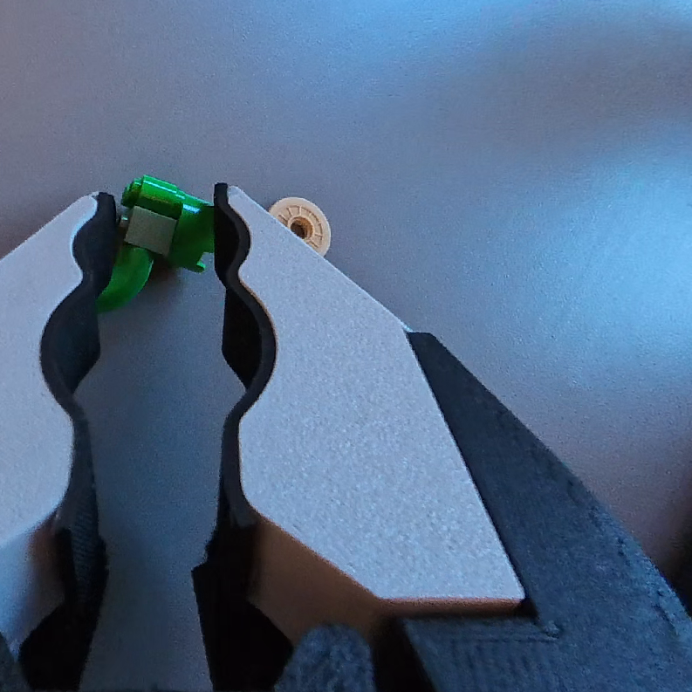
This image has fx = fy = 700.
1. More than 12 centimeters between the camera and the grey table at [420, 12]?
yes
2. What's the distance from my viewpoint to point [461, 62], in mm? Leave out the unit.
214
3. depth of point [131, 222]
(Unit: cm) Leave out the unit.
13.8
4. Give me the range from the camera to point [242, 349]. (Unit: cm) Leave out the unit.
10.5
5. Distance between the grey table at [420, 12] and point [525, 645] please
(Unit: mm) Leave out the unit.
188
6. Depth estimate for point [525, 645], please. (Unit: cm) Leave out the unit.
6.9
